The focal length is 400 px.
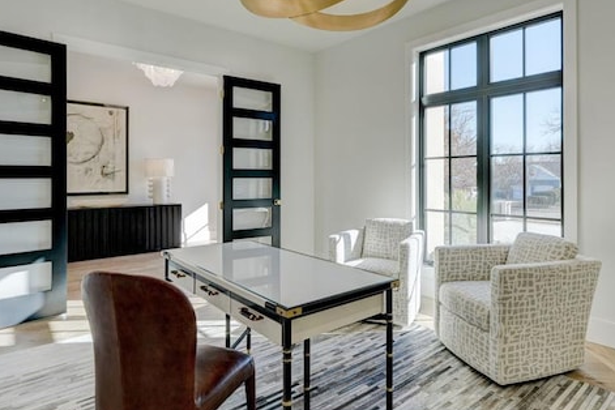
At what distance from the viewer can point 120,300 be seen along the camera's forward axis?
1.38 metres

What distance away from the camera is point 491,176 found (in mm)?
3471

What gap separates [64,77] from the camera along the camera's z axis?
361cm

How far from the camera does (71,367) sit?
273 centimetres

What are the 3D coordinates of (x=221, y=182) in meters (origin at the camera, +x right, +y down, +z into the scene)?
(-0.98, -0.27, 4.59)

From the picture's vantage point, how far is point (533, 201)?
3.21 m

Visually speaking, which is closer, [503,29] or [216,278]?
[216,278]

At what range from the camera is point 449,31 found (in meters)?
3.63

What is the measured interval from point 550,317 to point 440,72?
102 inches

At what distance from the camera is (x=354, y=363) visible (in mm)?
2624

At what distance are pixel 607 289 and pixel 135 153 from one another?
6.58 metres

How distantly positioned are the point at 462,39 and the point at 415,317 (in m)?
2.64

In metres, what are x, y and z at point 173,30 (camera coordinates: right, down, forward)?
(-1.42, -1.85, 4.18)

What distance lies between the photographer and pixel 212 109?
25.0 feet

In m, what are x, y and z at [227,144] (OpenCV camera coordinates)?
(-0.90, -0.70, 4.56)

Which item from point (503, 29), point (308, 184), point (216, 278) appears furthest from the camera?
point (308, 184)

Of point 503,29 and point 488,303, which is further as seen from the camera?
point 503,29

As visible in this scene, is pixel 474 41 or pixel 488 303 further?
pixel 474 41

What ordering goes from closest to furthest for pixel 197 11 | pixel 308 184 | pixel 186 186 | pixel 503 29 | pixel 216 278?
pixel 216 278, pixel 503 29, pixel 197 11, pixel 308 184, pixel 186 186

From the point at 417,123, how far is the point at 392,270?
5.41 feet

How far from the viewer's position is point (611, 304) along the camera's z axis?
9.11 feet

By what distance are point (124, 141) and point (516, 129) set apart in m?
5.81

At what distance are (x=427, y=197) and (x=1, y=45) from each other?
401cm
